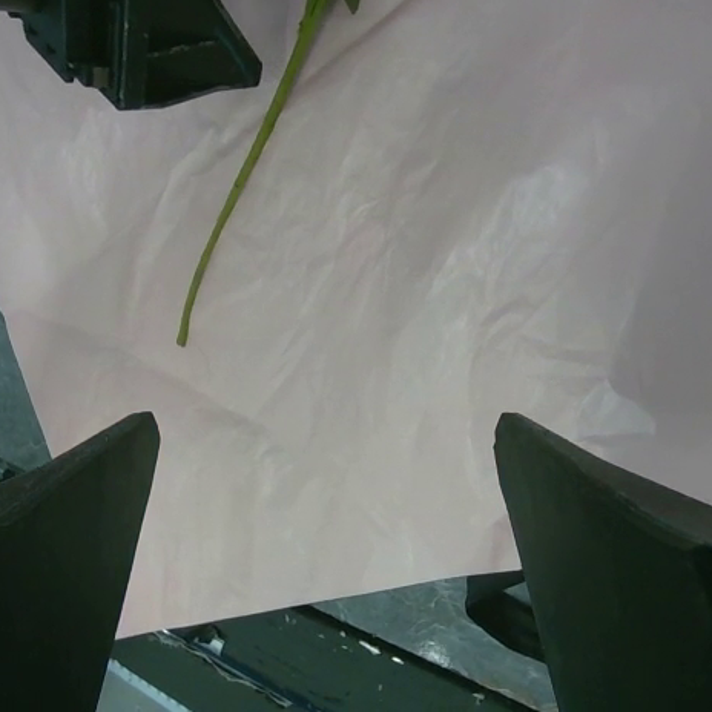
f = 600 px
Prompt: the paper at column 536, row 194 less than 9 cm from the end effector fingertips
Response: No

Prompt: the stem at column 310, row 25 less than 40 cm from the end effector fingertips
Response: Yes

